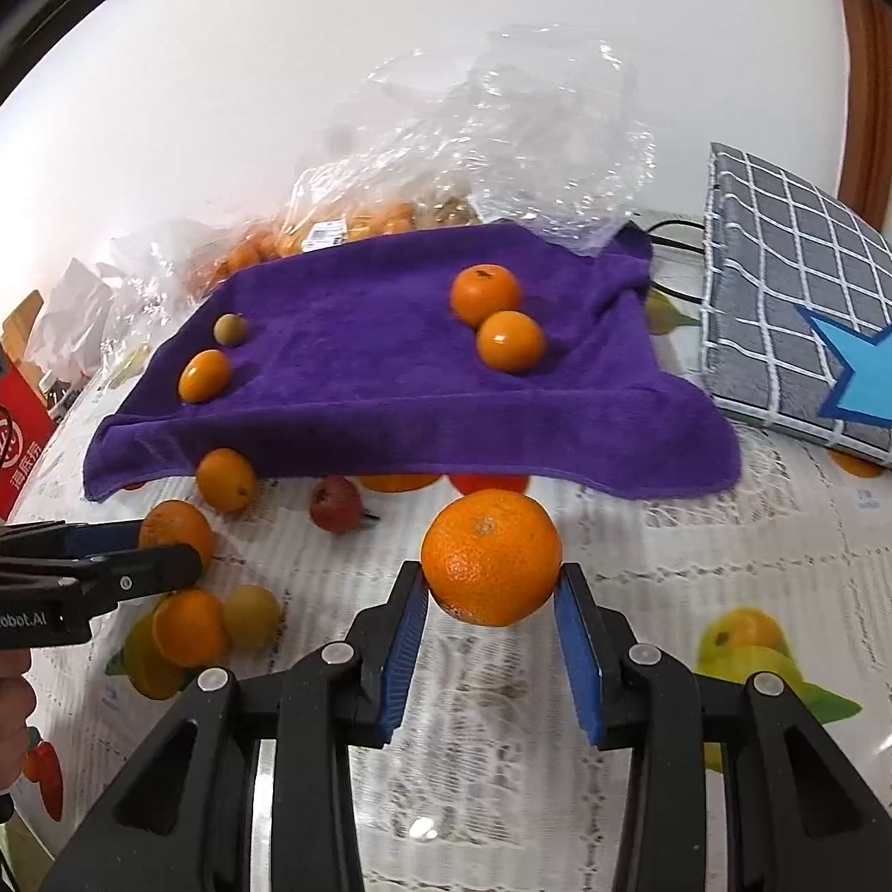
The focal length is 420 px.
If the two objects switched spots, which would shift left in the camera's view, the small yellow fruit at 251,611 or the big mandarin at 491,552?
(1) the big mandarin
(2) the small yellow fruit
1
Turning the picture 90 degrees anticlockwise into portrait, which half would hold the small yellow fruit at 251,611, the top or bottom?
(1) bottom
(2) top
1
